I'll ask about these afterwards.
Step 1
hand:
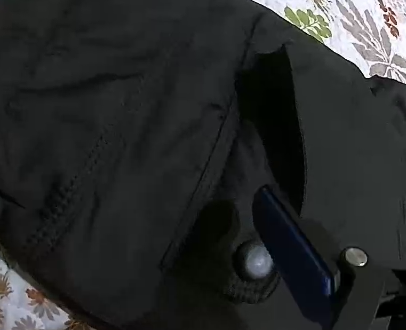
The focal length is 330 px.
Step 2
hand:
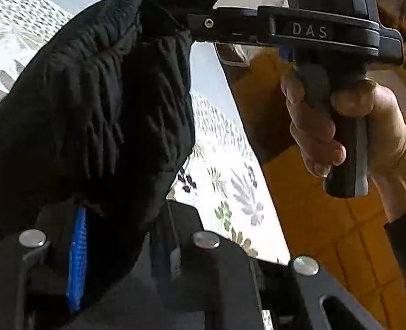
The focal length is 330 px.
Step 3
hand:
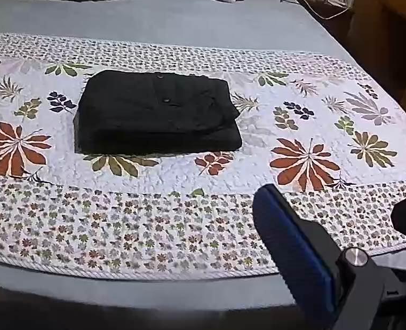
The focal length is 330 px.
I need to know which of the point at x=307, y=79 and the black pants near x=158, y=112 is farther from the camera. point at x=307, y=79
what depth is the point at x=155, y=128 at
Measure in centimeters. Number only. 63.0
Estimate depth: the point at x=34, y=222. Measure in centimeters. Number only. 44.2
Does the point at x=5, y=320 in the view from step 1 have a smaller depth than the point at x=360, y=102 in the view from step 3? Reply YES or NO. YES
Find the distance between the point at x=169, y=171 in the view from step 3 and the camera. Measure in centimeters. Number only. 59.3
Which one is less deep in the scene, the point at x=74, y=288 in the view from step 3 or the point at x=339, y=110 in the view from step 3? point at x=74, y=288 in the view from step 3
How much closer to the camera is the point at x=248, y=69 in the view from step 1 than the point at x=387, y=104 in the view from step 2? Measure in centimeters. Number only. 4.6
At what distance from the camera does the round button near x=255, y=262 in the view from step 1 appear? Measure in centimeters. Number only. 12.7
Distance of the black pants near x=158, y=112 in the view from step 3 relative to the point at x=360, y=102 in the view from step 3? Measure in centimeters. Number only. 62.1
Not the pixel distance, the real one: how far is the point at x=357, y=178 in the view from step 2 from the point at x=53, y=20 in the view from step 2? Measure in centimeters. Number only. 65.9
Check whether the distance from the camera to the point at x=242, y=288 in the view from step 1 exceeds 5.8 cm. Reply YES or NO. YES
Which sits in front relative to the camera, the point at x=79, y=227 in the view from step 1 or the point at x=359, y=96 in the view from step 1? point at x=79, y=227 in the view from step 1
